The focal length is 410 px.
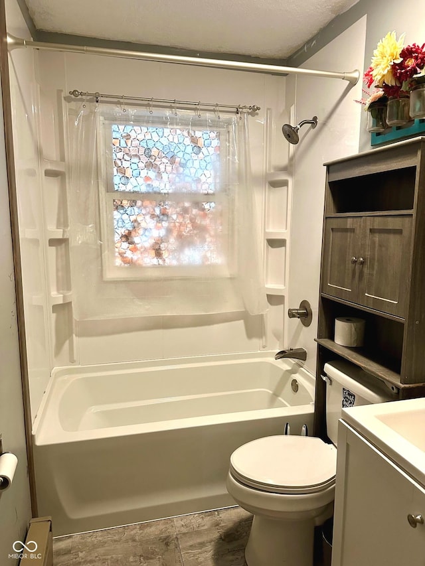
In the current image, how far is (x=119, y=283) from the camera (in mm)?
2520

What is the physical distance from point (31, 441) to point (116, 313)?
0.95 m

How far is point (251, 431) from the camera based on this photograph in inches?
78.3

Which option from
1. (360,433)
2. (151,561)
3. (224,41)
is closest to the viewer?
(360,433)

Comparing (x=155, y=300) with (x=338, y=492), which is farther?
(x=155, y=300)

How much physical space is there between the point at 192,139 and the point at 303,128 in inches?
26.6

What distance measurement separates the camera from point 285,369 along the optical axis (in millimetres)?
2639

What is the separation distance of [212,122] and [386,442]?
2.07m

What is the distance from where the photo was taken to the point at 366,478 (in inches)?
45.7

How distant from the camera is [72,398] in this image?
7.82 ft

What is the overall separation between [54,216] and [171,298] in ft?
2.82

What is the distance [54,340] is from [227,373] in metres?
1.12

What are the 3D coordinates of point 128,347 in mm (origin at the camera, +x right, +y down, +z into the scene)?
(-547, 419, 2648)

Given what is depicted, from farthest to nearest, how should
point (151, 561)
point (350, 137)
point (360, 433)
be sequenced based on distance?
point (350, 137)
point (151, 561)
point (360, 433)

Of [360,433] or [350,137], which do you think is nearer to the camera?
[360,433]

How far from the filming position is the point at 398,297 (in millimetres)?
1391

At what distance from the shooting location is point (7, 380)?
1455mm

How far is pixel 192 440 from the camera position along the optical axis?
6.31 ft

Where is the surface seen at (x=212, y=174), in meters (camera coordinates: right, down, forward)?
(0.00, -0.67, 2.52)

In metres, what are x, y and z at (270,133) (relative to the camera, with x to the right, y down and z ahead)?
(0.38, -0.99, 2.69)

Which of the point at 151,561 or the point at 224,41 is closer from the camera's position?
the point at 151,561

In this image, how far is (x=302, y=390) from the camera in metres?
2.40

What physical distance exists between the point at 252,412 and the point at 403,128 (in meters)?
1.43
